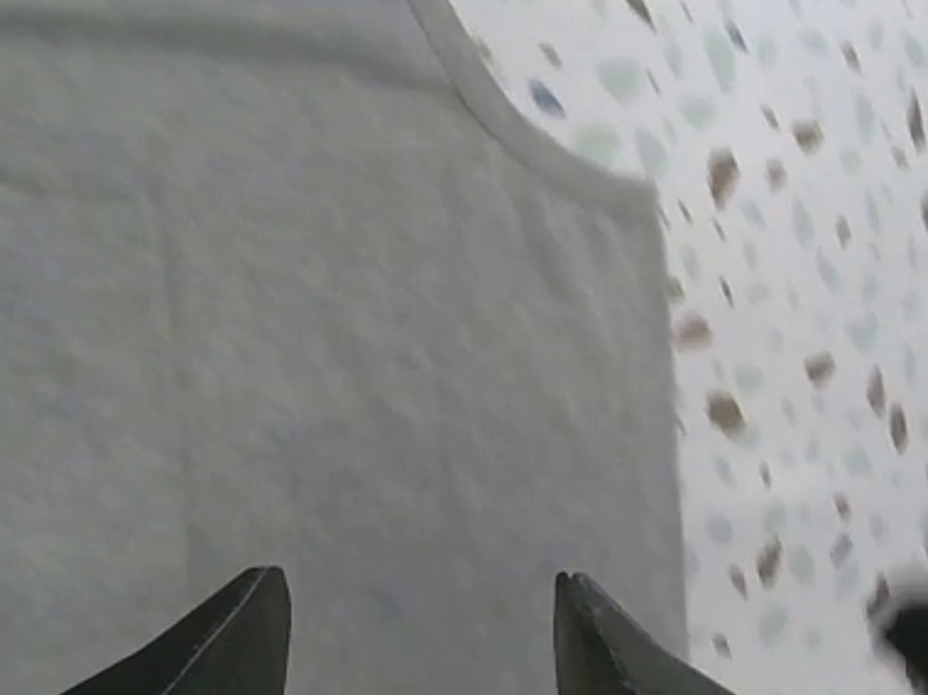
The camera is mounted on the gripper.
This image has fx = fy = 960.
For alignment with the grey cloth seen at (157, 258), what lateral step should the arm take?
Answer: left by 3.5 in
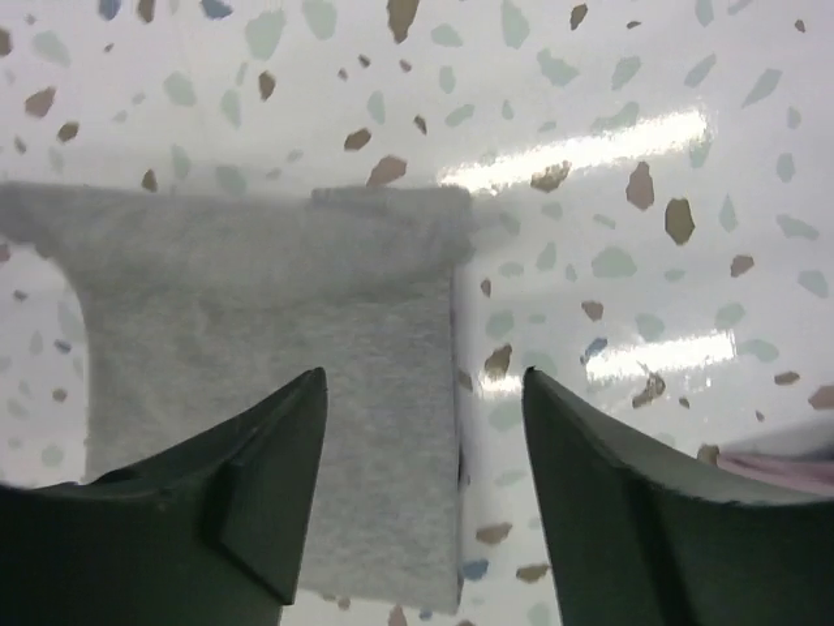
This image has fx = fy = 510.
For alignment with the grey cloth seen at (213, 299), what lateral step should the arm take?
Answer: left by 4.5 in
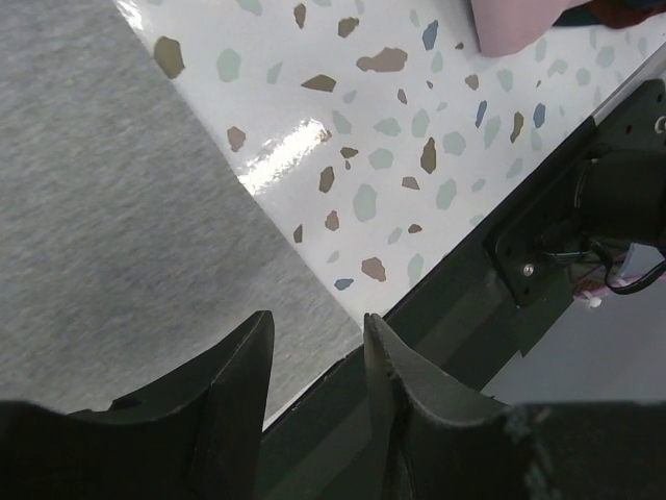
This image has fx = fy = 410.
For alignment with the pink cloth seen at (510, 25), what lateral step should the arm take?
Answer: right by 3.9 in
